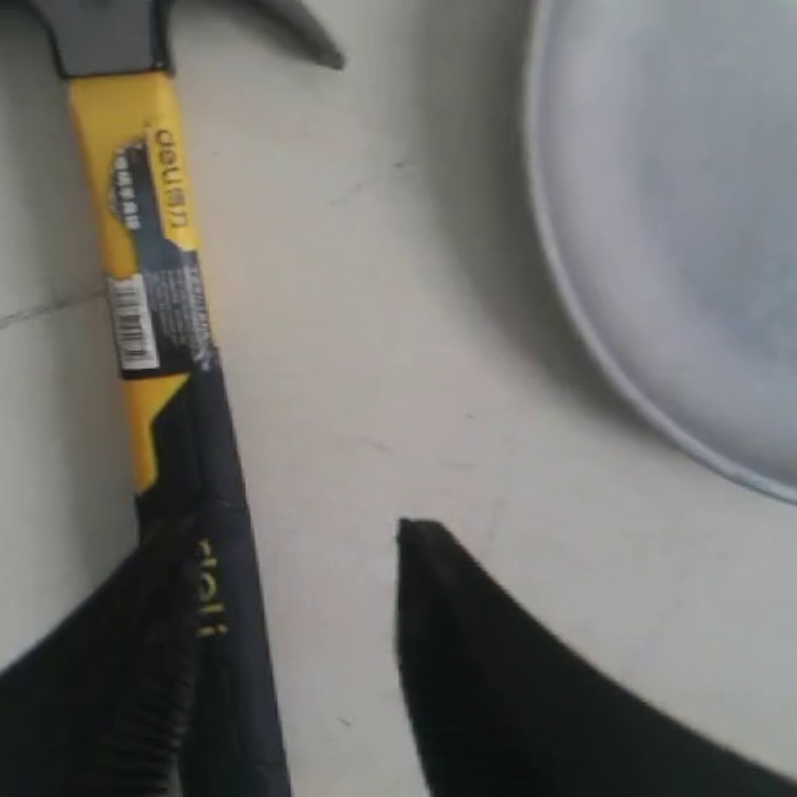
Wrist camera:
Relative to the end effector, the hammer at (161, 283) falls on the left.
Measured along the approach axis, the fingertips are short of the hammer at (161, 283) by 3.6 in.
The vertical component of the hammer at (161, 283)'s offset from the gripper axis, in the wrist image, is 0.8 in up.
